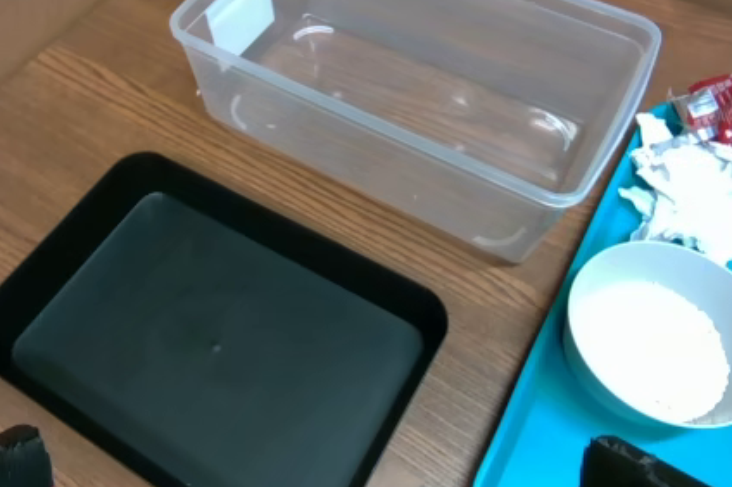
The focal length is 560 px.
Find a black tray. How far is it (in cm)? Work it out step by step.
Location: (223, 344)
Edges: (28, 256), (383, 446)
Size in the image = sqrt((383 - 28)**2 + (446 - 256)**2) = 403 px
Actual size ~ 27.1 cm
Depth = focal length * actual size / size in the image = 560 * 27.1 / 403 = 37.7 cm
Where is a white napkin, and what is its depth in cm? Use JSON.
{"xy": [691, 208], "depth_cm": 39.1}
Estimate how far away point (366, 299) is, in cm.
40.0
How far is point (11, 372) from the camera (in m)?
0.386
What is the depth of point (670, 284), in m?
0.370
